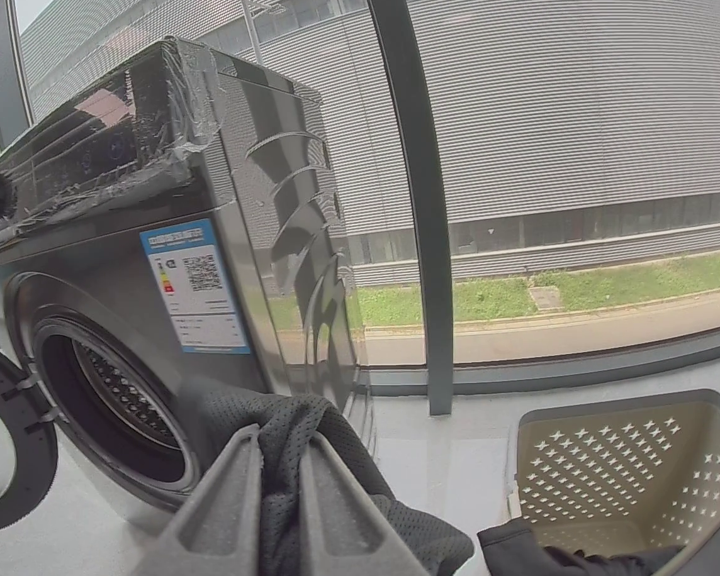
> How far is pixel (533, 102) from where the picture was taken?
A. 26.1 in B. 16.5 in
A
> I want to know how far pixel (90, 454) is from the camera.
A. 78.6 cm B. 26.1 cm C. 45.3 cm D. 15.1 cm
C
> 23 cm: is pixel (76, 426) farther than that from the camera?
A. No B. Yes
B
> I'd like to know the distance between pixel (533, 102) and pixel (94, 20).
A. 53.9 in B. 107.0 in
A
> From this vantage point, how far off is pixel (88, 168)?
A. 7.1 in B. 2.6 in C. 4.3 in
A
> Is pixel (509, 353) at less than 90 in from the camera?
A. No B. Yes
B
